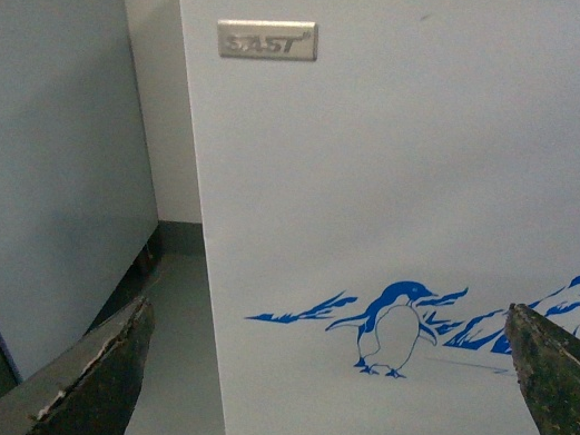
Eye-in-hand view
Determine the distance from the point at (109,383) to the point at (539,418). Report lengths in millimeters. Answer: 84 millimetres
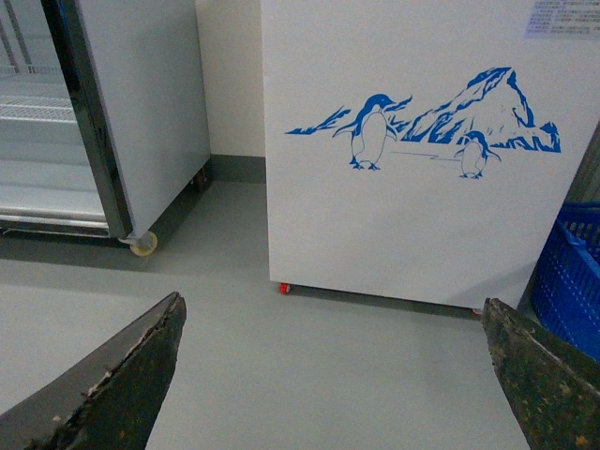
Determine the distance from the point at (461,186) to the point at (569,274). Report lengths in millimeters. Answer: 299 millimetres
